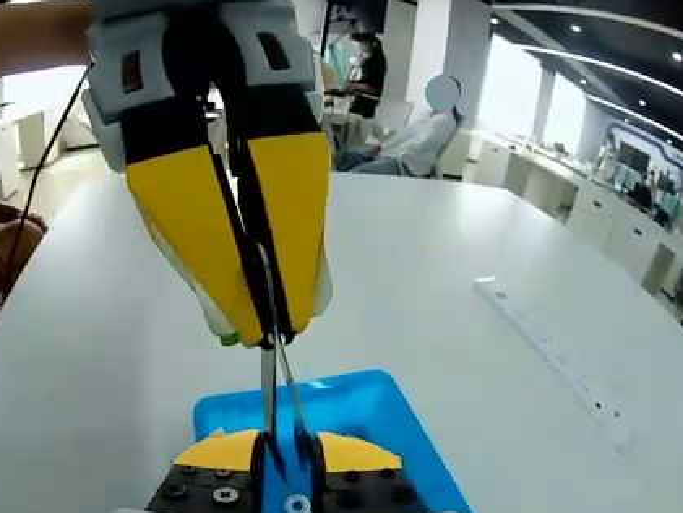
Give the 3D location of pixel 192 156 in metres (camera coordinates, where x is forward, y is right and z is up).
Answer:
(0.073, -0.034, 0.024)

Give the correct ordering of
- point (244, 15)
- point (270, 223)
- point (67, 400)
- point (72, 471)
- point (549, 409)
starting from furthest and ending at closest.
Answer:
point (549, 409), point (67, 400), point (72, 471), point (244, 15), point (270, 223)

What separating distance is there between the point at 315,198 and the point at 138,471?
201 mm

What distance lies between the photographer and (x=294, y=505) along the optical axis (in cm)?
16.2

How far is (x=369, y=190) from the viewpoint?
70.0 cm

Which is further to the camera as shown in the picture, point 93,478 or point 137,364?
point 137,364

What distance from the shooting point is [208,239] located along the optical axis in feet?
0.228

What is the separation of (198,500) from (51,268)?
1.289ft

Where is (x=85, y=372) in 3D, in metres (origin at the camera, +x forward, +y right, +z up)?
(0.203, -0.199, -0.090)

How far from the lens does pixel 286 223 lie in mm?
76

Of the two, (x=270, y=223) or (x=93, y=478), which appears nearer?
(x=270, y=223)

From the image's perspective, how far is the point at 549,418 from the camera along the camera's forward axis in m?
0.253

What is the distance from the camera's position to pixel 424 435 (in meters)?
0.170

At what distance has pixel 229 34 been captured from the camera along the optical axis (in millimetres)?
97

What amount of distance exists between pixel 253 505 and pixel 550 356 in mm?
383

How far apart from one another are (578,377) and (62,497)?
0.481 meters

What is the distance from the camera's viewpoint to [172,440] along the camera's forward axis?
0.182m
